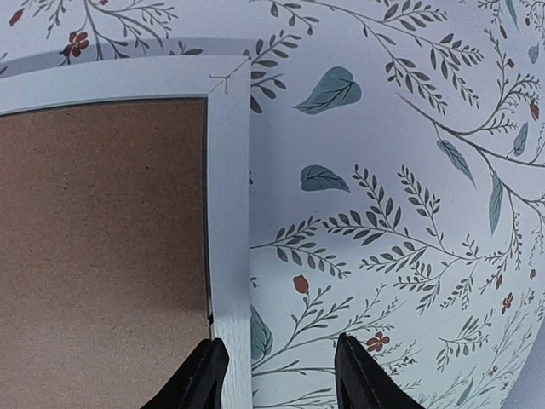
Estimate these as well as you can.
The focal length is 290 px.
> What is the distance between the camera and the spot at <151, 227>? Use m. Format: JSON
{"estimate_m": 0.104}
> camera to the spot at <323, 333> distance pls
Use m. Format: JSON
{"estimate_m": 0.136}
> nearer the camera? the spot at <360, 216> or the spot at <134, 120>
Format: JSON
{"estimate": "spot at <134, 120>"}
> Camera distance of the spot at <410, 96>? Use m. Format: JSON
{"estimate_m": 0.126}
